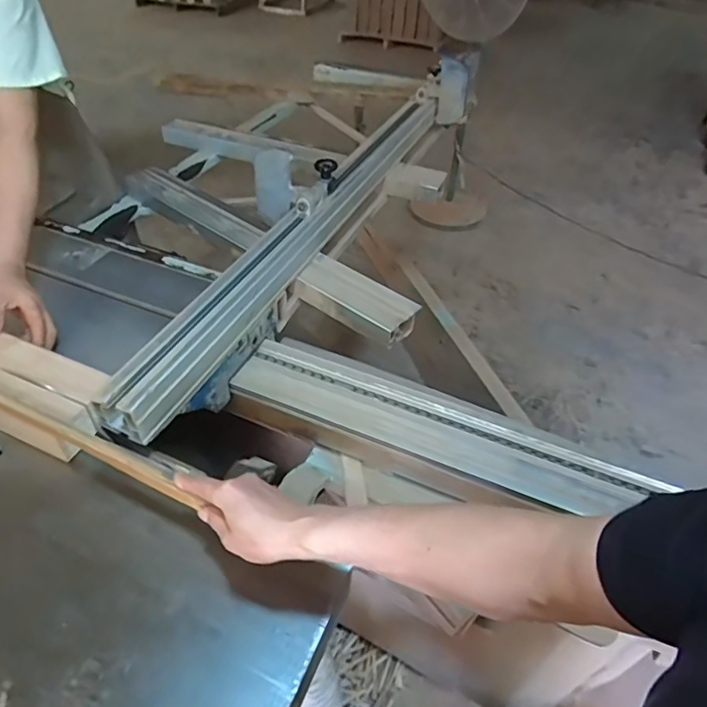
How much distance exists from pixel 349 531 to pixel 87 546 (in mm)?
347

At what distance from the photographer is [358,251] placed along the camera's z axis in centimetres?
268.1

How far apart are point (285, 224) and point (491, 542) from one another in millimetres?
815

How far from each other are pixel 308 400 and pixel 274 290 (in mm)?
235

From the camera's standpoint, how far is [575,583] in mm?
403

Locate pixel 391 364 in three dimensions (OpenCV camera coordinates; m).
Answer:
(0.162, 0.047, 2.303)

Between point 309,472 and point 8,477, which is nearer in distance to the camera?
point 8,477

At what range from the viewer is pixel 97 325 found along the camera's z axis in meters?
0.97

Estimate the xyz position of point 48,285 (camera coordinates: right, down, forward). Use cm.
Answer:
(-60.6, -13.6, 103.7)

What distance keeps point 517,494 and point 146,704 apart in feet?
1.80

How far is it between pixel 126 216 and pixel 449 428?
1040 mm

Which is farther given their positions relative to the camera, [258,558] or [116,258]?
[116,258]

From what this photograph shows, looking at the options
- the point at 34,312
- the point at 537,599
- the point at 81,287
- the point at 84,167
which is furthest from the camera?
the point at 84,167

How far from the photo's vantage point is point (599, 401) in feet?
7.14

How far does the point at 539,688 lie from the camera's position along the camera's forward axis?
1301mm

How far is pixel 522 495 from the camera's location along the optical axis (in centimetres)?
80.2

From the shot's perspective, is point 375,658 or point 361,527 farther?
point 375,658

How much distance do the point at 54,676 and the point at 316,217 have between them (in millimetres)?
881

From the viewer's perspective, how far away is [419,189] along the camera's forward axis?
1438 mm

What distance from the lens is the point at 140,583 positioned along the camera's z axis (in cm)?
60.9

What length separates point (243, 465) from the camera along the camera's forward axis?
79.9cm

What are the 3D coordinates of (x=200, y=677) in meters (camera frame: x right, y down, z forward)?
(-0.159, 0.335, 0.549)

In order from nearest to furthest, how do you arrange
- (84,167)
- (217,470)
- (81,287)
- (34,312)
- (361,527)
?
(361,527) < (34,312) < (81,287) < (217,470) < (84,167)
